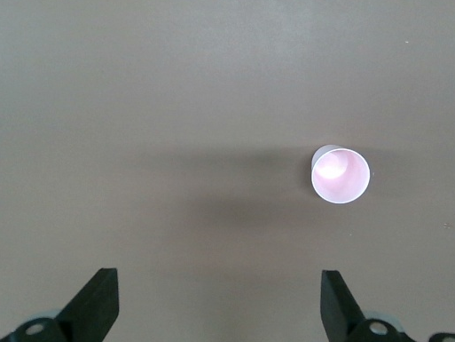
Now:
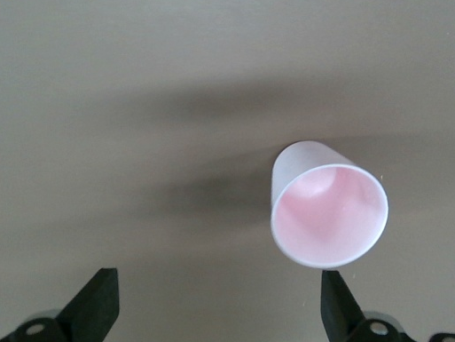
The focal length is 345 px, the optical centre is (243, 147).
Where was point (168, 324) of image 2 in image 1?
[233, 245]
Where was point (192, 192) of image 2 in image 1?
[266, 163]
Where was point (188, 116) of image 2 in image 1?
[272, 121]
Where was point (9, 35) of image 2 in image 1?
[193, 67]
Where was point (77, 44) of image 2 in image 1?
[225, 76]
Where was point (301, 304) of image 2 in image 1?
[316, 247]
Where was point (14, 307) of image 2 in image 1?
[149, 216]
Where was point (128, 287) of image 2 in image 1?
[216, 215]
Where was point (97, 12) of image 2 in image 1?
[238, 62]
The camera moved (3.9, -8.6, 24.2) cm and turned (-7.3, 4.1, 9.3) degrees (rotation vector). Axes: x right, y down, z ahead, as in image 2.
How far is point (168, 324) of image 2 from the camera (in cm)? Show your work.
Match in image 1: (233, 245)
Lens distortion: small
Without the rotation = (233, 245) rotated by (7.3, -4.1, -9.3) degrees = (221, 202)
Shift in y = 202 - 324 = -122 px
Pixels from centre = 202 - 147 = 55 px
Depth = (focal length × move down - pixels from centre × move ahead) / shift = (345 × (-8.6) - 55 × 24.2) / (-122) = (-2967 - 1331) / (-122) = -4298 / (-122) = 35.2 cm
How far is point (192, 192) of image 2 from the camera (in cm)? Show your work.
Match in image 1: (266, 163)
Lens distortion: small
Without the rotation = (266, 163) rotated by (7.3, -4.1, -9.3) degrees = (240, 117)
Shift in y = 117 - 192 = -75 px
Pixels from centre = 117 - 147 = -30 px
Depth = (focal length × move down - pixels from centre × move ahead) / shift = (345 × (-8.6) - (-30) × 24.2) / (-75) = (-2967 - (-726)) / (-75) = -2241 / (-75) = 29.9 cm
